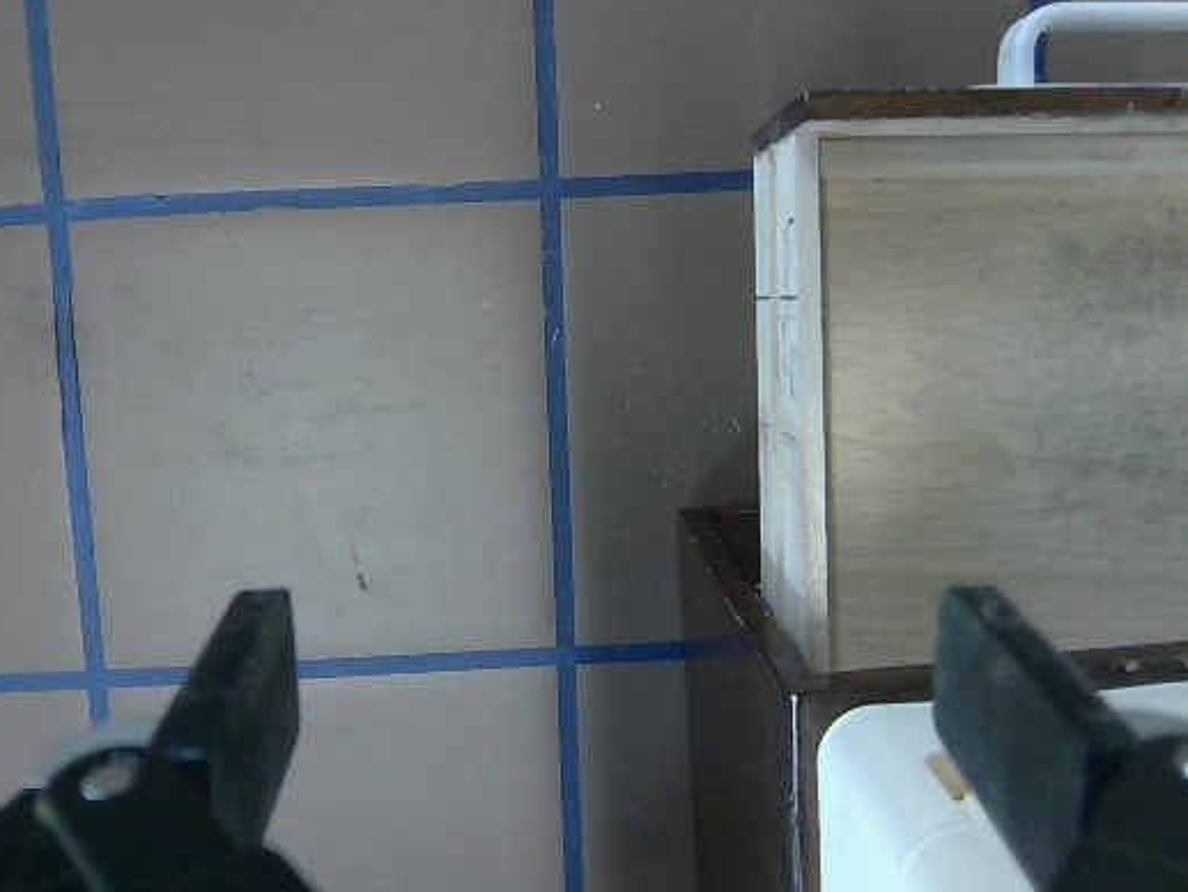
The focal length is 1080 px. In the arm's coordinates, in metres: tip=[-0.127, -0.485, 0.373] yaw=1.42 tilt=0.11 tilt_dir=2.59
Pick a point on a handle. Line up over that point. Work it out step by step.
Handle: pixel (1108, 17)
Going straight down, the gripper lands at: (546, 338)
Offset right in the image ≈ 0.194 m
Offset up in the image ≈ 0.126 m
Image right, in the arm's axes = (cos(yaw), sin(yaw)) = (cos(1.42), sin(1.42)) = (0.150, 0.989)
Image up, in the arm's axes = (-sin(yaw), cos(yaw)) = (-0.989, 0.150)
Move = offset right × image right + offset up × image up = 0.194 × (0.150, 0.989) + 0.126 × (-0.989, 0.150) = (-0.096, 0.211) m
Target = tip + move = (-0.127, -0.485) + (-0.096, 0.211) = (-0.223, -0.274) m
Distance to move = √((-0.096)² + 0.211²) = 0.232 m
Already lined up (within 0.02 m)? 0.232 ≥ 0.02, so no
